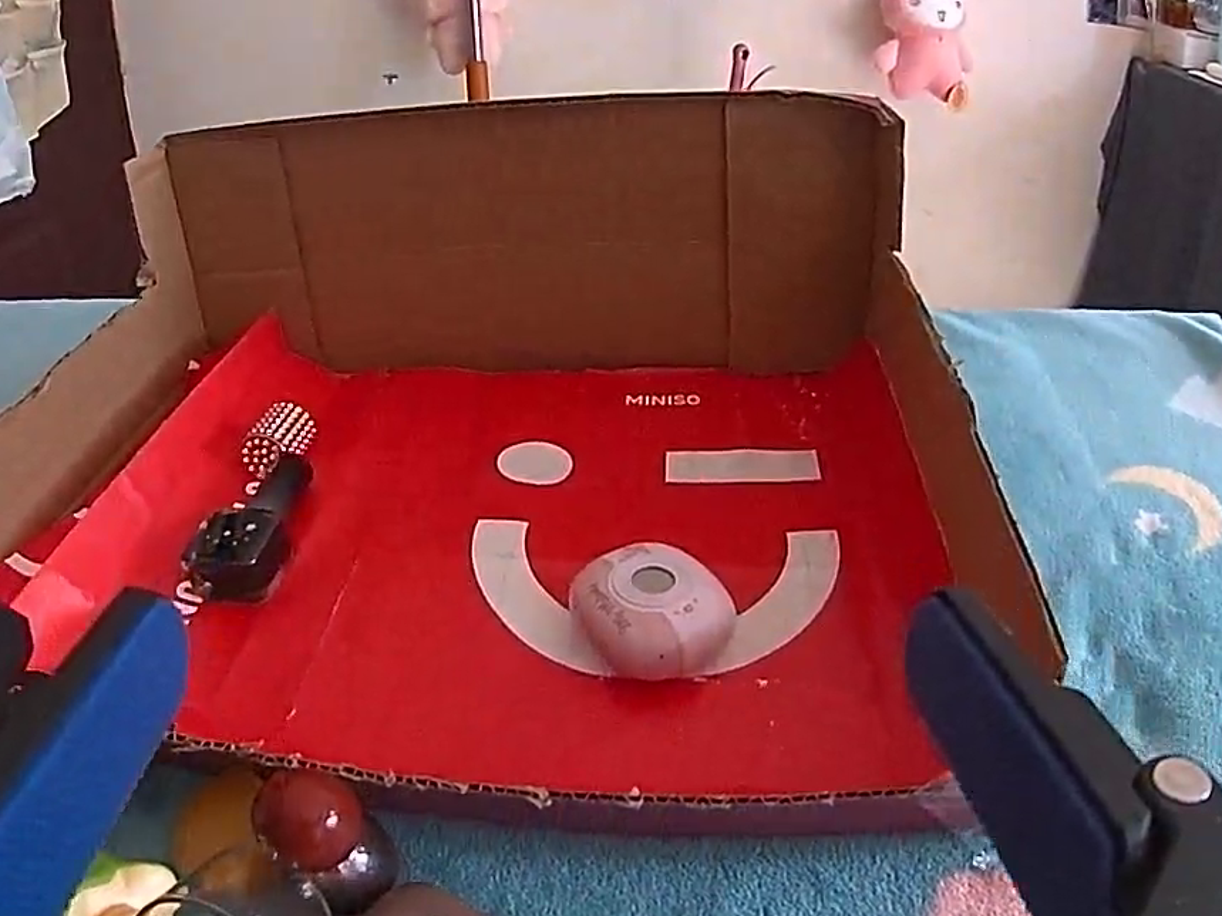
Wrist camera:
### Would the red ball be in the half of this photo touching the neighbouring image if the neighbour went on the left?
yes

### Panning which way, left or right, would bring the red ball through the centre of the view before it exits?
left

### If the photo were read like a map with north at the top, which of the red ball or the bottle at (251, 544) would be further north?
the bottle

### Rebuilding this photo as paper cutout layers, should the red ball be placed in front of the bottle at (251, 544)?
yes

